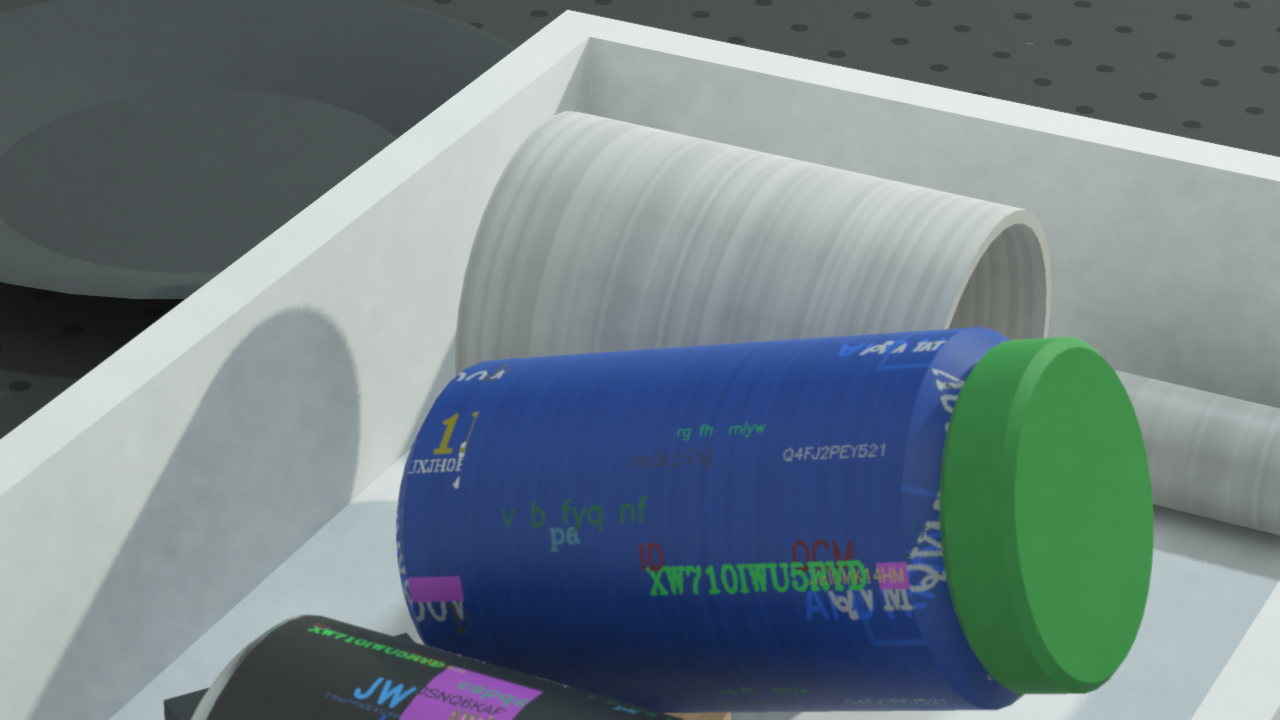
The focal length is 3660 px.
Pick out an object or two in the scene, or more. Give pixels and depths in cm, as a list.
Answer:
- jar (786, 522): 66.8 cm

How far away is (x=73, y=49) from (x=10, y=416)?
198 millimetres

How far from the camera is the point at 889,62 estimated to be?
3.615 feet

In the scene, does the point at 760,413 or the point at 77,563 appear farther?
the point at 77,563

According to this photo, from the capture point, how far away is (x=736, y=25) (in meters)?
1.125

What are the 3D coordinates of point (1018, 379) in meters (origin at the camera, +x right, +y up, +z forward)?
(0.068, -0.004, 0.660)

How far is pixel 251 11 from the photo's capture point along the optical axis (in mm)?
1088

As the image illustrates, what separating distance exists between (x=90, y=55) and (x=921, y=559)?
18.89 inches

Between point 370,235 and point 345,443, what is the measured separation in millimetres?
50

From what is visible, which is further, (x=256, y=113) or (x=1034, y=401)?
(x=256, y=113)

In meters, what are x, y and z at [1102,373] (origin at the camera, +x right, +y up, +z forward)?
(0.087, -0.003, 0.686)

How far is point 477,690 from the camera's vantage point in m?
0.659

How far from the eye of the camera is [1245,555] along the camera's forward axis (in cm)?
84.7

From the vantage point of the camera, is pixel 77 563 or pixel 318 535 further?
pixel 318 535

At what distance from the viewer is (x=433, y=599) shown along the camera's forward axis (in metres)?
0.710

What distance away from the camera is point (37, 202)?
3.275 feet

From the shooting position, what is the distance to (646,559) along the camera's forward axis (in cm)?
68.3

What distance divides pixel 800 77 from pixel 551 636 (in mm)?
246
